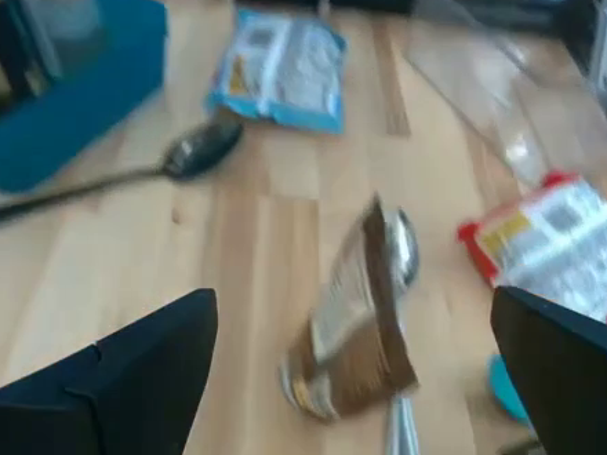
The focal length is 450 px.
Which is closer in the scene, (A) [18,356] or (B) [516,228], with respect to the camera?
(A) [18,356]

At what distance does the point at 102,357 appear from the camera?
6.9cm

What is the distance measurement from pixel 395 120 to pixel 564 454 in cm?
36.9

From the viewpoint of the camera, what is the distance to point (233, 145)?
1.106 feet

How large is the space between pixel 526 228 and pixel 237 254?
0.659 ft

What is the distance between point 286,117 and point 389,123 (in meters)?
0.102

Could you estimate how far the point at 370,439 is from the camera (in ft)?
0.811

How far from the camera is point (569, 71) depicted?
0.518m

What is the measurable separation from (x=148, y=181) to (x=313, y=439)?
0.215m

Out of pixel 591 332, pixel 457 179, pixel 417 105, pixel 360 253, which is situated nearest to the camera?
pixel 591 332

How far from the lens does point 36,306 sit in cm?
27.1

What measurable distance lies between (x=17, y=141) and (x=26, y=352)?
130 millimetres

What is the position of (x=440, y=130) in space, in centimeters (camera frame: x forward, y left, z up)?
(41.7, -13.0, 9.2)

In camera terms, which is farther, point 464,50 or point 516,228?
point 464,50

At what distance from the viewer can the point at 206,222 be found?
322 mm

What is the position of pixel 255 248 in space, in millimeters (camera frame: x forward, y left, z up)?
(314, 33, -15)

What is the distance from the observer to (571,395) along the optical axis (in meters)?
0.077

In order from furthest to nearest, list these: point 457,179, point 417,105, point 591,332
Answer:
point 417,105 > point 457,179 > point 591,332

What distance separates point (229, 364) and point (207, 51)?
31.6cm

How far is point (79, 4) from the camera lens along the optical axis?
1.069 feet

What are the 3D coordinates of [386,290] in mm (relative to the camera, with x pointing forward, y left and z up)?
(172, -32, -24)

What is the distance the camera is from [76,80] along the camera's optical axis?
303 mm
